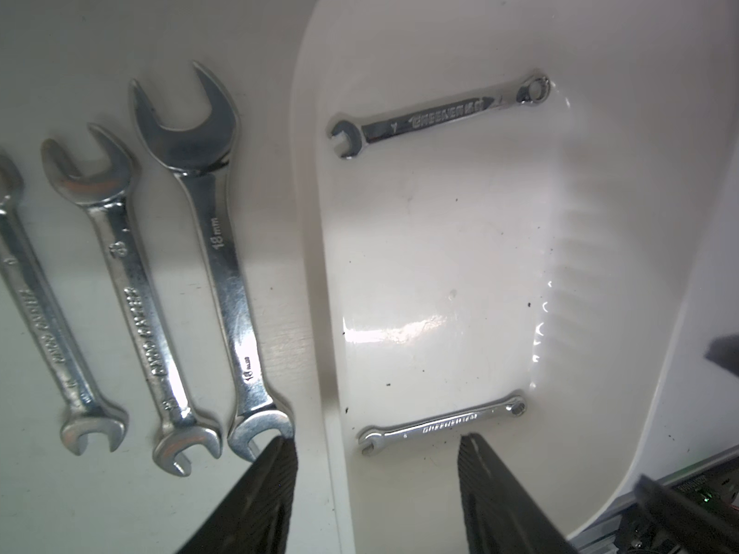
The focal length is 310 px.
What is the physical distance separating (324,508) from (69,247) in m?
0.189

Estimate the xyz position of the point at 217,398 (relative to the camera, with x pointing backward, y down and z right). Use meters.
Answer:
(-0.159, 0.057, -0.076)

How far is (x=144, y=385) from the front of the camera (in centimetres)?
14.8

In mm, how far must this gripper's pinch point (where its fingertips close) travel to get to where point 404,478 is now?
134

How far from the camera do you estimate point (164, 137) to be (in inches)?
4.73

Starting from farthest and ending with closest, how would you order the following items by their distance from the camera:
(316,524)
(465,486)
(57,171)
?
1. (316,524)
2. (57,171)
3. (465,486)

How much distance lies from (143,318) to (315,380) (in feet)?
0.273

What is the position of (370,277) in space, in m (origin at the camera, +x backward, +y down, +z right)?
(-0.159, 0.000, 0.001)

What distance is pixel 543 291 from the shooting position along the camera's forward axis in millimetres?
192

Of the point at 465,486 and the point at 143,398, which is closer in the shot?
the point at 465,486

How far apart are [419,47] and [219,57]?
0.265 ft

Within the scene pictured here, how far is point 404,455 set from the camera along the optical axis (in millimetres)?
203

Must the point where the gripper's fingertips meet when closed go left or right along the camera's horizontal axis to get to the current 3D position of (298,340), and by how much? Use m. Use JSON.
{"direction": "left", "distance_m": 0.040}

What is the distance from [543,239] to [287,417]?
17.3cm

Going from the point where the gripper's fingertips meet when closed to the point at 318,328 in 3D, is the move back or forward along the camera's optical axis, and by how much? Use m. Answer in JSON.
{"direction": "forward", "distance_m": 0.065}

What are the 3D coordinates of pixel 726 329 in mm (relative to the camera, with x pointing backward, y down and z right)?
(-265, 44, 320)

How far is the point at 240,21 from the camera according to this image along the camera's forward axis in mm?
116

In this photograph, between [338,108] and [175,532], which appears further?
[175,532]

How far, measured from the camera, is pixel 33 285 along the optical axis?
0.411 feet

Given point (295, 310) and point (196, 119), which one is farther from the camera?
point (295, 310)

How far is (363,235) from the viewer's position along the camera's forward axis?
0.498 feet

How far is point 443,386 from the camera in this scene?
0.637 ft

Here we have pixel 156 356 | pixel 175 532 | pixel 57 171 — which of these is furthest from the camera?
pixel 175 532

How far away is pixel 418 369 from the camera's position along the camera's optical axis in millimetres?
185

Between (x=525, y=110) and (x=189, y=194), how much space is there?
161 millimetres

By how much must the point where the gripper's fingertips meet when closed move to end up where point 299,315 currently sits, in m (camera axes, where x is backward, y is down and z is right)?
(-0.061, -0.031, -0.039)

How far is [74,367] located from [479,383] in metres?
0.211
